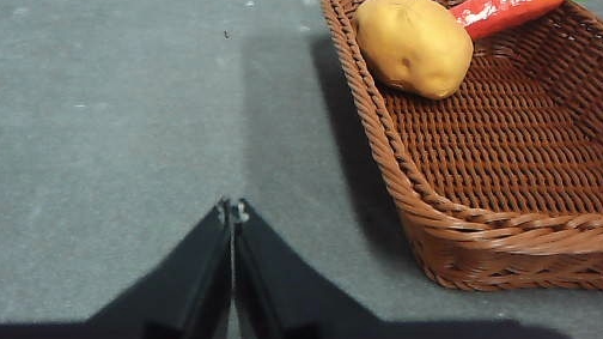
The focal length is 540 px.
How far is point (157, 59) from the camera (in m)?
0.462
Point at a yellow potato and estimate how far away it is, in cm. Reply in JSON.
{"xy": [416, 47], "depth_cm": 35.9}
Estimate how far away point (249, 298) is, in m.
0.100
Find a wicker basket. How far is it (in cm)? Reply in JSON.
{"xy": [493, 169], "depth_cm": 32.3}
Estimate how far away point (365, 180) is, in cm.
32.8
